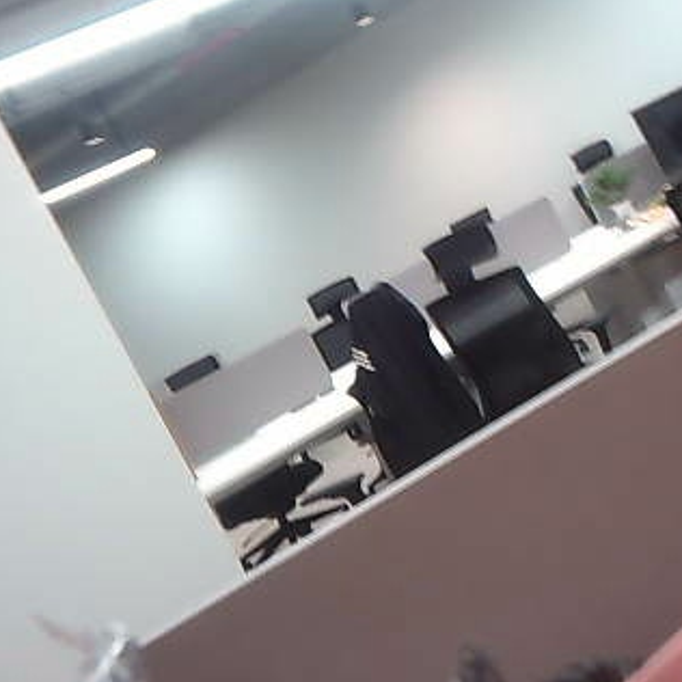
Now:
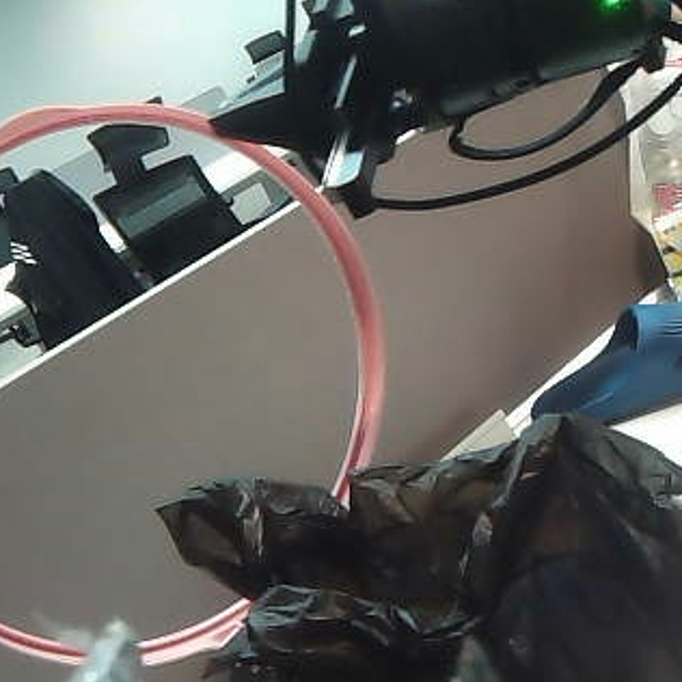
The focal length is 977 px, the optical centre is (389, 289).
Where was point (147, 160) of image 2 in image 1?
[478, 271]
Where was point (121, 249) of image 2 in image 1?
[449, 354]
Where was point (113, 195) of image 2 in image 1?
[444, 304]
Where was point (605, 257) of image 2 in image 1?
out of view
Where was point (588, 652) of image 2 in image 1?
out of view
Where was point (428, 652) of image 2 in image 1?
out of view
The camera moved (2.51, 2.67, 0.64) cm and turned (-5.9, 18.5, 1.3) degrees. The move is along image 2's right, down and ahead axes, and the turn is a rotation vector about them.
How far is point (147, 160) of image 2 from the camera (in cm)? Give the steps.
Match in image 1: (478, 271)
Lens distortion: small
Without the rotation = (478, 271) rotated by (5.9, -18.5, -1.3) degrees = (156, 169)
Disparity in x = 156 - 147 = 9 px, too small to triangulate
Depth by eye ≈ 360.1 cm
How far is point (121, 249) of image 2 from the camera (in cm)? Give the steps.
Match in image 1: (449, 354)
Lens distortion: small
Without the rotation = (449, 354) rotated by (5.9, -18.5, -1.3) degrees = (128, 255)
Disparity in x = 128 - 121 = 7 px, too small to triangulate
Depth by eye ≈ 366.8 cm
